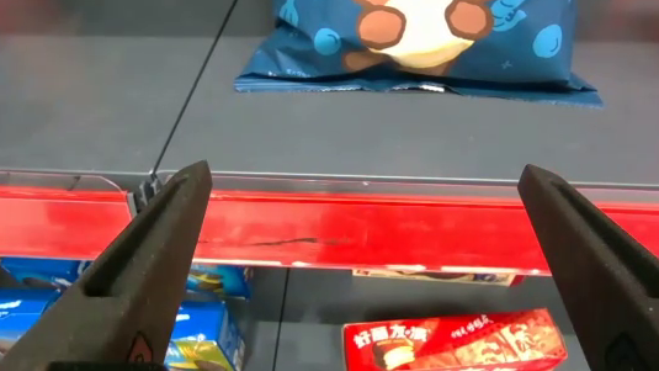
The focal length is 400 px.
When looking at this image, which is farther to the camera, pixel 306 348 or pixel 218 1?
pixel 306 348

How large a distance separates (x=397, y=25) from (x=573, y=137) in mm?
108

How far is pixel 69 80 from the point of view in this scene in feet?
0.842

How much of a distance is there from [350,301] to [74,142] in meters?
0.420

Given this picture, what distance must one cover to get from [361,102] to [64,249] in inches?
7.10

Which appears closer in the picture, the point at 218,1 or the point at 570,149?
the point at 570,149

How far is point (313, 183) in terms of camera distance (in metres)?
0.192

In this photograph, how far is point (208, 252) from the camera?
8.24 inches

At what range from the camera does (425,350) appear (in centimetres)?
42.9

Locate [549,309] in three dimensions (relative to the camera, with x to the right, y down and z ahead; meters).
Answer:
(0.297, 0.168, 0.530)

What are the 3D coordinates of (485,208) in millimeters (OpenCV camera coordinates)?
(73, 11, 185)

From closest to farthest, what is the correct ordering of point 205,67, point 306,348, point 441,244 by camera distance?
point 441,244 → point 205,67 → point 306,348

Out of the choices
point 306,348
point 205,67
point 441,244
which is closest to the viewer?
point 441,244

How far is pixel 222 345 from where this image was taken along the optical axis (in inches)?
17.61

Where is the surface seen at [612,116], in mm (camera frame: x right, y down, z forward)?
(155, -38, 215)

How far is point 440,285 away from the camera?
1.895 ft

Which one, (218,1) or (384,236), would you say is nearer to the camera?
(384,236)

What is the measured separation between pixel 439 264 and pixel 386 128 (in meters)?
0.075

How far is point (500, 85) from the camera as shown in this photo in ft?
0.753

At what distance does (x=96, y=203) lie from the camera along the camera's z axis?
0.203 metres

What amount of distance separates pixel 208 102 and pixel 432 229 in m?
0.143

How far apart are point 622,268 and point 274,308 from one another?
51.8 centimetres

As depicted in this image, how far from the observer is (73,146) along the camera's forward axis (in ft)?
0.718
